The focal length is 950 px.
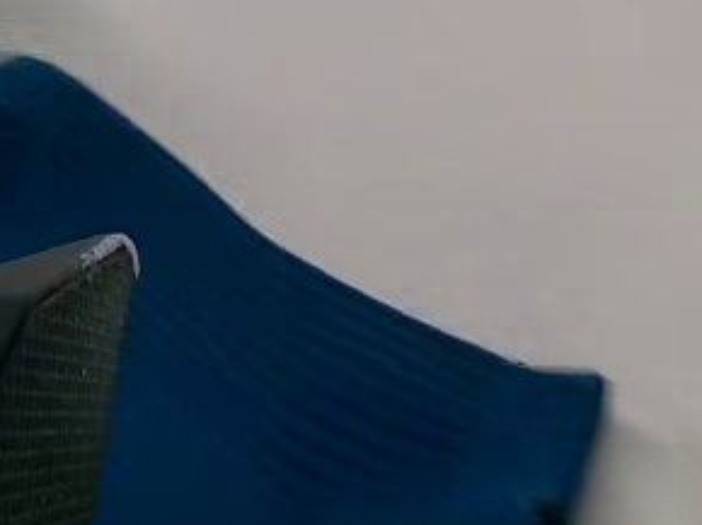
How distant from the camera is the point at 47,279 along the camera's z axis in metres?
0.082

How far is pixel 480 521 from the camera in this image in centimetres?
14.4

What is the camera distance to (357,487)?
15.7 cm

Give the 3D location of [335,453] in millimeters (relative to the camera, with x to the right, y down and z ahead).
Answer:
(-3, 31, 162)

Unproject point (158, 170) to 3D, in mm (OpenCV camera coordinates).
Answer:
(-41, -20, 200)

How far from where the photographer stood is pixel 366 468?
0.159 m

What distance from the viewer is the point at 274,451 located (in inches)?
6.47

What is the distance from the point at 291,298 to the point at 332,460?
35 millimetres

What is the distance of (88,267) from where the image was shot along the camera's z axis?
0.091 metres

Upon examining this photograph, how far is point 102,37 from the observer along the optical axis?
25.3 centimetres

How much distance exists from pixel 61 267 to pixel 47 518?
22mm

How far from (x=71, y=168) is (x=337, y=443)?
87mm

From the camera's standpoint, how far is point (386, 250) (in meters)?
0.198

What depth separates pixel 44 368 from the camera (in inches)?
3.08

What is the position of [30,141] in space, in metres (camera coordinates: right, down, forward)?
(-0.070, -0.026, 0.204)
